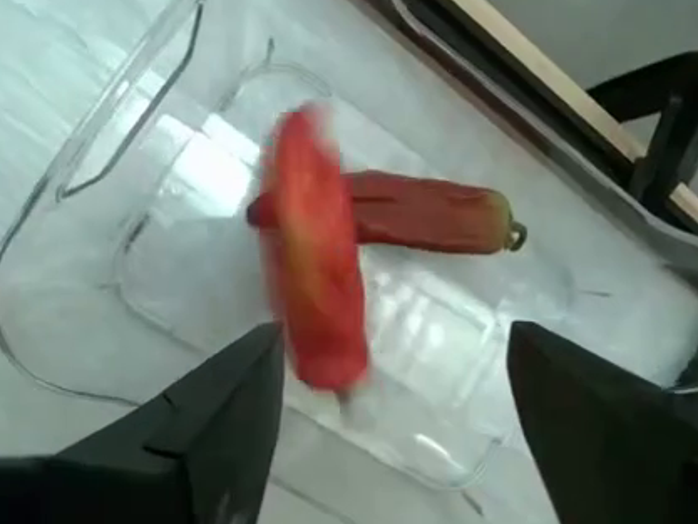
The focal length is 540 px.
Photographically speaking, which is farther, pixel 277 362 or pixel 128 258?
pixel 128 258

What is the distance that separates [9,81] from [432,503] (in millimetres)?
300

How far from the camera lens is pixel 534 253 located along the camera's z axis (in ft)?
1.01

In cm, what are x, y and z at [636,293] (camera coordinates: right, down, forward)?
(17.4, 1.9, 32.6)

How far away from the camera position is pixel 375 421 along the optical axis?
289 millimetres

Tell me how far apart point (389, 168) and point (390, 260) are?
49 mm

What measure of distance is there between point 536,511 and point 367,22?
0.29 metres

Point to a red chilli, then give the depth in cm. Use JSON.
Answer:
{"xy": [417, 215], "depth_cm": 25.3}

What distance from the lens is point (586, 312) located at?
31.8cm

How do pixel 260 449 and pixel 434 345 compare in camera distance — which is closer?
pixel 260 449

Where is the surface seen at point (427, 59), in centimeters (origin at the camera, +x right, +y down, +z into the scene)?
(4.2, -10.8, 28.7)

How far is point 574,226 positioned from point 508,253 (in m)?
0.04

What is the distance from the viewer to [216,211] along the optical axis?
0.869 ft

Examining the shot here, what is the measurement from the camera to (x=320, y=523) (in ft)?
0.94

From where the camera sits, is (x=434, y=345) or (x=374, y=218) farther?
(x=434, y=345)

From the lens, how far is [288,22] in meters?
0.27

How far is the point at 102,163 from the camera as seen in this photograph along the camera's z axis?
0.825ft

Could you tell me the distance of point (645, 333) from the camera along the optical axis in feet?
1.08
